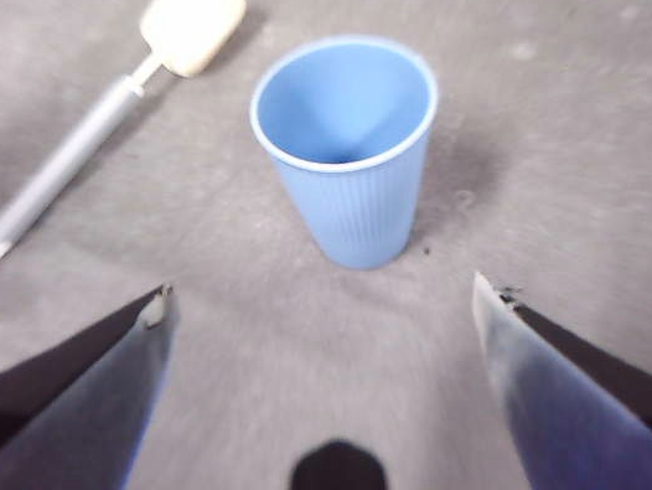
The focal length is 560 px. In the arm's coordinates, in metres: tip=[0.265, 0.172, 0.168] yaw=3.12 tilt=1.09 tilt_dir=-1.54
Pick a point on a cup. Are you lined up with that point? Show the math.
Cup: at (347, 149)
Where the gripper would land if lowered straight down: (359, 479)
Error right in the picture ≈ 0.001 m
Error up in the picture ≈ 0.151 m
Picture right, in the arm's axes = (cos(yaw), sin(yaw)) = (cos(3.12), sin(3.12)) = (-1.000, 0.022)
Picture up, in the arm's axes = (-sin(yaw), cos(yaw)) = (-0.022, -1.000)
Move = error right * picture right + error up * picture up = 0.001 * (-1.000, 0.022) + 0.151 * (-0.022, -1.000) = (-0.004, -0.151) m
Goal = tip + move = (0.265, 0.172) + (-0.004, -0.151) = (0.261, 0.021) m
Distance to move = sqrt((-0.004)^2 + (-0.151)^2) = 0.151 m
Lined up (within 0.02 m)? 0.151 >= 0.02, so no
